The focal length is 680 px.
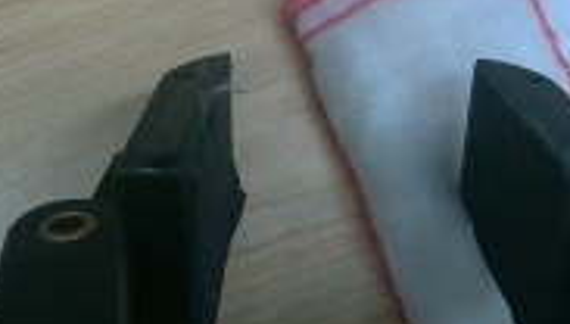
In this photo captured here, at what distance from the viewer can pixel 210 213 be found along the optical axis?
0.258 ft

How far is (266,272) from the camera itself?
0.104 meters

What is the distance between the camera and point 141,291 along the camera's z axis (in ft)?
0.240

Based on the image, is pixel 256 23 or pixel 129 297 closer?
pixel 129 297

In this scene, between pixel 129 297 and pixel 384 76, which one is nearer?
pixel 129 297

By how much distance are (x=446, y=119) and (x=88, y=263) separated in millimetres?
57

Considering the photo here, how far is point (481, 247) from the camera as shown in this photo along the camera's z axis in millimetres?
90

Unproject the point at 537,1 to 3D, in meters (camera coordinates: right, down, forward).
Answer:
(0.044, -0.028, 0.116)

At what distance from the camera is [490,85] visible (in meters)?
0.086

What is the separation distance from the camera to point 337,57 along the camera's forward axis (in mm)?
109

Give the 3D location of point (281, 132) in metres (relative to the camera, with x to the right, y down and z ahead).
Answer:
(0.000, -0.005, 0.114)

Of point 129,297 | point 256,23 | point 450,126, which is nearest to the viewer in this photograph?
point 129,297

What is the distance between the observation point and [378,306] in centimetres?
10.4

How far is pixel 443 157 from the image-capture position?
9.7 cm

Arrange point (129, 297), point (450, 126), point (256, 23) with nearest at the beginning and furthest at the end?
point (129, 297), point (450, 126), point (256, 23)

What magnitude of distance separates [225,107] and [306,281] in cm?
3.1

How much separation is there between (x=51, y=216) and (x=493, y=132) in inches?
2.09

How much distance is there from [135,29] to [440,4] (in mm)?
53

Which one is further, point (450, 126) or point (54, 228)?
point (450, 126)

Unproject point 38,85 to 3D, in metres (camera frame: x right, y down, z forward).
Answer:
(-0.041, -0.013, 0.112)

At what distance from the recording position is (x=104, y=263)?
6.4 centimetres
